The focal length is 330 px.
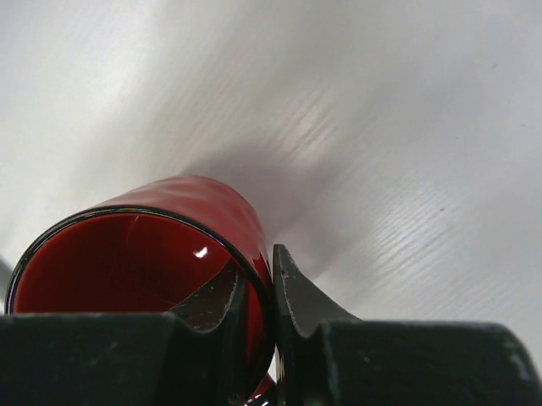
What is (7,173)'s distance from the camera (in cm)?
22.9

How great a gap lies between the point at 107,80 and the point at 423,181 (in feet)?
0.621

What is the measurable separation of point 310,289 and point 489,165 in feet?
0.418

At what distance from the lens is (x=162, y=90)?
191mm

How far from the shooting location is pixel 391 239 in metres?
0.182

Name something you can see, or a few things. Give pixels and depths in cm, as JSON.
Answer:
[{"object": "mug", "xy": [128, 254], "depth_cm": 17.4}]

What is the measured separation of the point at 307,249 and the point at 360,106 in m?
0.084

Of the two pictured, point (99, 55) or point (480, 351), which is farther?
point (99, 55)

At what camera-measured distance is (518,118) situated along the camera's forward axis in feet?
0.511

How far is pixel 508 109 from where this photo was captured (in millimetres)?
156

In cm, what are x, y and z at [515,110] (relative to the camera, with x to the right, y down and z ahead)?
(11.6, -4.5, 15.5)

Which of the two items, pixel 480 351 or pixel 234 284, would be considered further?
pixel 234 284

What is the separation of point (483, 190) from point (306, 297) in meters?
0.130

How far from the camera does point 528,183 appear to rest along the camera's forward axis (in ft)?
0.530

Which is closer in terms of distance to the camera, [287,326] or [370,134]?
[287,326]

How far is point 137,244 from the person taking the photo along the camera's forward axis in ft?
0.587

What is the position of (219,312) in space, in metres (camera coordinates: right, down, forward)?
(-0.012, 0.025, 0.076)

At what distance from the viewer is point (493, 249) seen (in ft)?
0.564
